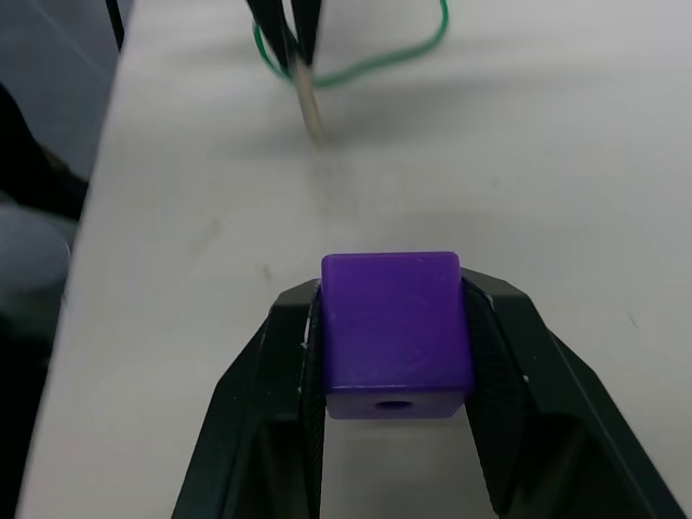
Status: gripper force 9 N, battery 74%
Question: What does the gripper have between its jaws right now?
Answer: A purple block

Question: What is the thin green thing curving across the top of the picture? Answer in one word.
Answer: Cord

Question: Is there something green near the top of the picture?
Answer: Yes, there is a green cord near the top.

Question: Let me know the depth of the purple block at pixel <397, 331>. Round it.
Answer: 8cm

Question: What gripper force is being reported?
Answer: The reported gripper force is 9 N.

